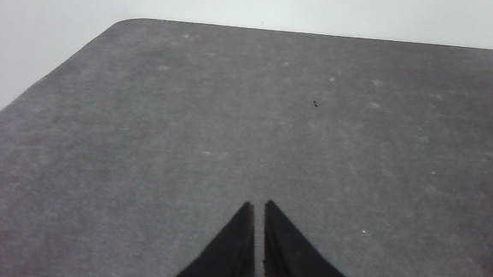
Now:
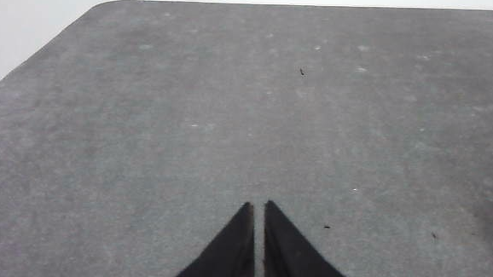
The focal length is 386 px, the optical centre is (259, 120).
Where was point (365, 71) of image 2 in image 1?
[378, 107]
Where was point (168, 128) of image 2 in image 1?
[181, 153]
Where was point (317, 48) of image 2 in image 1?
[331, 79]
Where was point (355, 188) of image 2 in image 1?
[364, 230]
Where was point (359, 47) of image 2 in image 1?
[373, 81]
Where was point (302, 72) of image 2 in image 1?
[315, 104]
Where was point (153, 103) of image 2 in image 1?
[168, 127]
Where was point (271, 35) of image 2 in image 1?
[287, 63]
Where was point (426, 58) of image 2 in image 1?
[439, 97]
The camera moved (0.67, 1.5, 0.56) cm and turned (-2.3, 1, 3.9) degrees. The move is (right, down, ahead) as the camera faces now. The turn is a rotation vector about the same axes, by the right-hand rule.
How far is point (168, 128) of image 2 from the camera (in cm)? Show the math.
Match in image 1: (181, 153)
Lens distortion: small
Corrected for the turn = (181, 153) rotated by (2.3, -1, -3.9) degrees = (176, 143)
Disparity in y = 143 - 128 = 15 px
Pixels from centre = 143 - 120 = 23 px
Depth = (focal length × move down - pixels from centre × move ahead) / disparity = (386 × 1.5 - 23 × 0.56) / 15 = (579 - 12.88) / 15 = 566.12 / 15 = 37.7 cm
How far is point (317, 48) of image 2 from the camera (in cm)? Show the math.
Match in image 1: (331, 79)
Lens distortion: small
Corrected for the turn = (331, 79) rotated by (2.3, -1, -3.9) degrees = (321, 59)
Disparity in y = 59 - 48 = 11 px
Pixels from centre = 59 - 120 = -61 px
Depth = (focal length × move down - pixels from centre × move ahead) / disparity = (386 × 1.5 - (-61) × 0.56) / 11 = (579 - (-34.16)) / 11 = 613.16 / 11 = 55.7 cm
